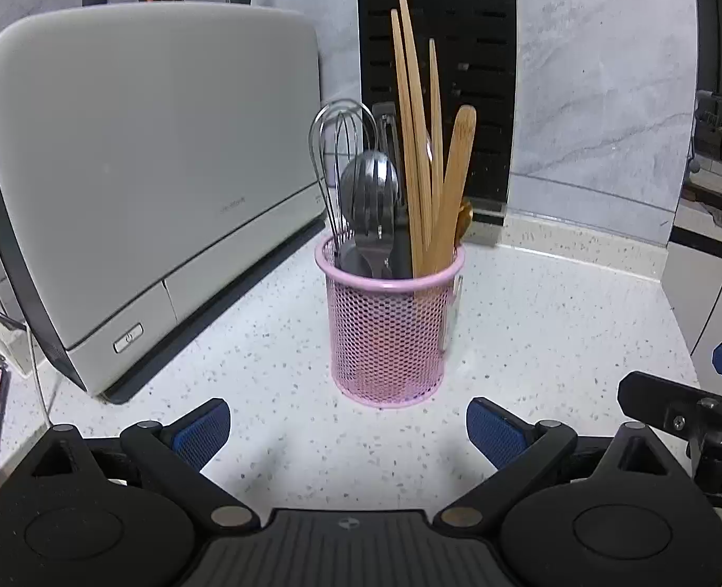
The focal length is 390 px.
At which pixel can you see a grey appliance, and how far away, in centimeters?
(147, 169), 23.2 centimeters

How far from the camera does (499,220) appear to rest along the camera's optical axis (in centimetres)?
41.8

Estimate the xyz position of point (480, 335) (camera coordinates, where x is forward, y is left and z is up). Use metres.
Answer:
(0.334, -0.105, -0.036)

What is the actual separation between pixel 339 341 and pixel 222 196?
0.165 metres

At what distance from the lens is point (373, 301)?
232mm

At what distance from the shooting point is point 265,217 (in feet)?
1.287

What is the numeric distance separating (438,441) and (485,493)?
184 mm

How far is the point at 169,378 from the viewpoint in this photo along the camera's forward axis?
297 mm

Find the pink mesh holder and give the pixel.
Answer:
[388,337]

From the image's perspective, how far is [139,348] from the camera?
255mm

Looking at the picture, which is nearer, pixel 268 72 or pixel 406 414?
pixel 406 414

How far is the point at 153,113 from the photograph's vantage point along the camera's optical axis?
22.3 centimetres

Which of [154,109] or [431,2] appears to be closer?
[154,109]

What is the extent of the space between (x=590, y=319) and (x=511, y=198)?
18.5 centimetres

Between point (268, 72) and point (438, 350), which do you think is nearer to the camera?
point (438, 350)

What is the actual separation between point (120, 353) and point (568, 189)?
490 millimetres

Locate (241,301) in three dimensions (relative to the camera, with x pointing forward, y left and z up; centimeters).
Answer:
(39.0, 12.2, -0.7)

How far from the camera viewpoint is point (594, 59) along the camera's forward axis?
12.84 inches

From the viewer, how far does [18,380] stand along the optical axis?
285 millimetres
